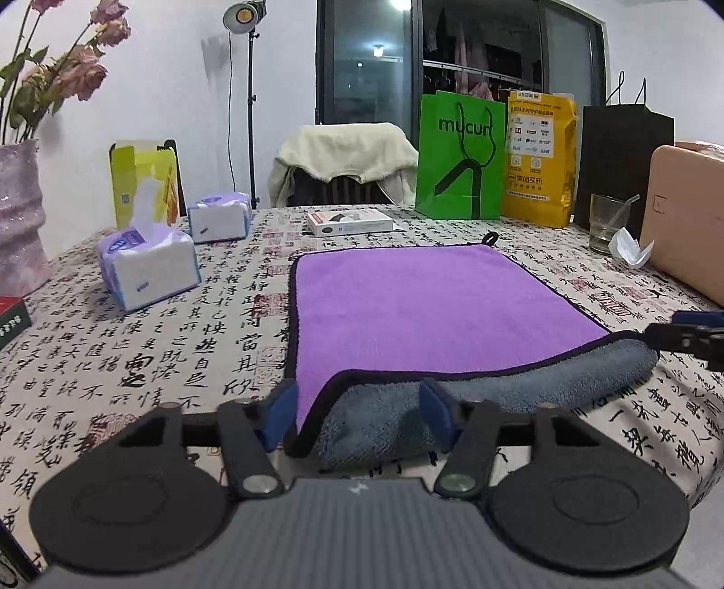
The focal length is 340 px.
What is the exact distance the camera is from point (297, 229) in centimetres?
58.5

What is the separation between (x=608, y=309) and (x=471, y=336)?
7.91 inches

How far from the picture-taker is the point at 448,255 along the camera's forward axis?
17.27 inches

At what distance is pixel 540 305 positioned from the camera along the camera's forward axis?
0.310 meters

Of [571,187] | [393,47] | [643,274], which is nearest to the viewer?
[643,274]

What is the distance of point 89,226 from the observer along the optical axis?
0.638 m

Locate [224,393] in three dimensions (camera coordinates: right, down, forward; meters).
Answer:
(-0.088, 0.060, 0.201)

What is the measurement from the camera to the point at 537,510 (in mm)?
46

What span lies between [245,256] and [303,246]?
8.7 cm

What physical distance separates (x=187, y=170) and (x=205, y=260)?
3.508ft

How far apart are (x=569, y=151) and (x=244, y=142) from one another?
155.0 centimetres

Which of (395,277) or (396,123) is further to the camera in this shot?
(396,123)

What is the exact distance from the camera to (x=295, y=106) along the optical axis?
1.691m

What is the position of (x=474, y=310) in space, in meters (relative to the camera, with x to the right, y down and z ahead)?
(0.105, 0.009, 0.301)

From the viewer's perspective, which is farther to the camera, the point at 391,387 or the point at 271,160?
the point at 271,160

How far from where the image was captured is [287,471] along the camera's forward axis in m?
0.151

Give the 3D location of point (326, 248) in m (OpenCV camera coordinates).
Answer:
(-0.049, -0.074, 0.475)

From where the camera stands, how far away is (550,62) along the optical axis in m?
1.801

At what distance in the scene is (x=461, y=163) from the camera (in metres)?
0.632

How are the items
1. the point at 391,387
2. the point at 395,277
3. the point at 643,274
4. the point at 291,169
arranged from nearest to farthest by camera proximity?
the point at 391,387, the point at 395,277, the point at 643,274, the point at 291,169

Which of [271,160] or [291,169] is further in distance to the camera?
[271,160]

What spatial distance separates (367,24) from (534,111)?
1758 mm
